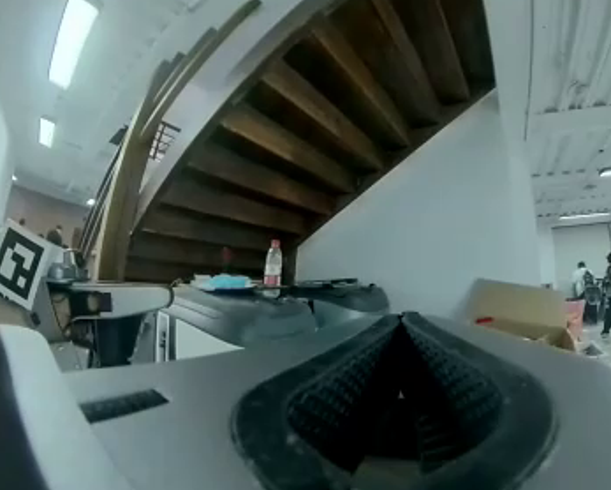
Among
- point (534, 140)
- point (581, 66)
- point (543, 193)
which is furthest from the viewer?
point (543, 193)

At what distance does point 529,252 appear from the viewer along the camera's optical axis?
140.4cm

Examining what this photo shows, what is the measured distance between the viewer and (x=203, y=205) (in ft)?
5.194

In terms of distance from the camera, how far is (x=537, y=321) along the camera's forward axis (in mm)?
1104

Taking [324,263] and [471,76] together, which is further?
[324,263]

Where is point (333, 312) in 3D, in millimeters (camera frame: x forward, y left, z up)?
(1415, -134, -352)

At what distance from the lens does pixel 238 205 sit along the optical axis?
5.746ft

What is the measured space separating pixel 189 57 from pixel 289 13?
72.2 centimetres

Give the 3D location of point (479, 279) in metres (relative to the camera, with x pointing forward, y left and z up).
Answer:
(1.456, -1.063, -0.267)

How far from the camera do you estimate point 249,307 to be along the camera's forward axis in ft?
2.992

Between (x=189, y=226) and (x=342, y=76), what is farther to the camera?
(x=189, y=226)

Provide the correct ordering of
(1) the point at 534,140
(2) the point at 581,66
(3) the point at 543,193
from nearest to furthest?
(2) the point at 581,66 → (1) the point at 534,140 → (3) the point at 543,193

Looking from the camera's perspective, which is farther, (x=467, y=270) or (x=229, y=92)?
(x=467, y=270)

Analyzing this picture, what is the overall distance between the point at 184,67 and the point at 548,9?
2.084 meters

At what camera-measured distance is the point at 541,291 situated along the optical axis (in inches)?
47.01

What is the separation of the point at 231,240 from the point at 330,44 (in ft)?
4.722

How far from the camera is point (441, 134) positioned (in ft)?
5.296

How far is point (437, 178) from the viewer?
5.374 feet

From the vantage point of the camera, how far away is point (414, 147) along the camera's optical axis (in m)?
1.679

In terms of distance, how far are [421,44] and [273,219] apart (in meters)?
1.493

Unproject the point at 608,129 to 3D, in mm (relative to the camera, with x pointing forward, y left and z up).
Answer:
(1307, -2896, 1012)

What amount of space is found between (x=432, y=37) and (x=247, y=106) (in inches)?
39.71

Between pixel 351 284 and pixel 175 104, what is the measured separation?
1470 millimetres
